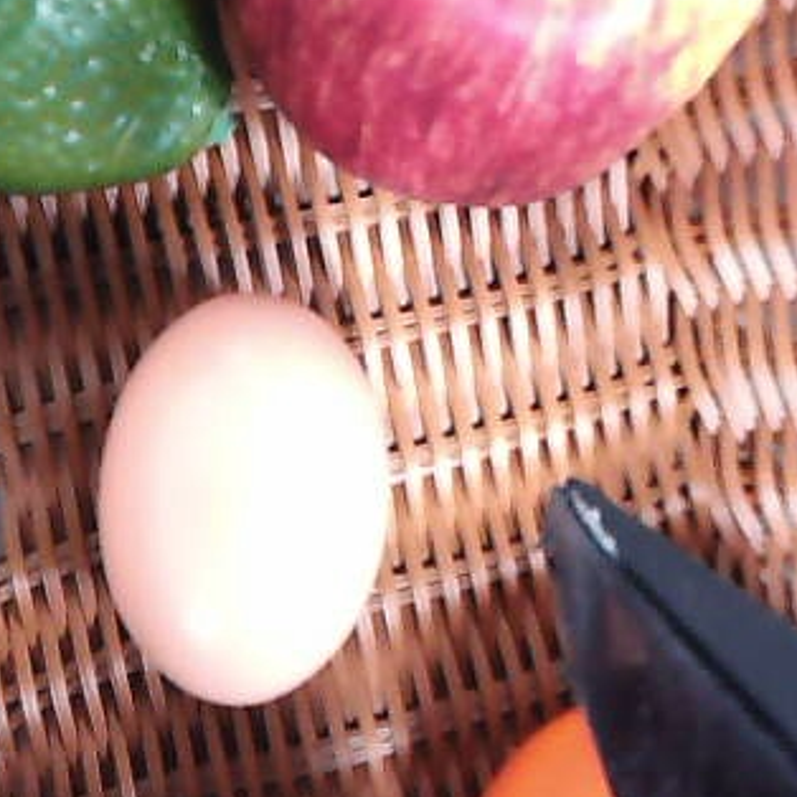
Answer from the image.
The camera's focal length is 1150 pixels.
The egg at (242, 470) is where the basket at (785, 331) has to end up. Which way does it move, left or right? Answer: left
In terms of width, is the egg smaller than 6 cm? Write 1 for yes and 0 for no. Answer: 1
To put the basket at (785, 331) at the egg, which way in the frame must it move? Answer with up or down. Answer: down
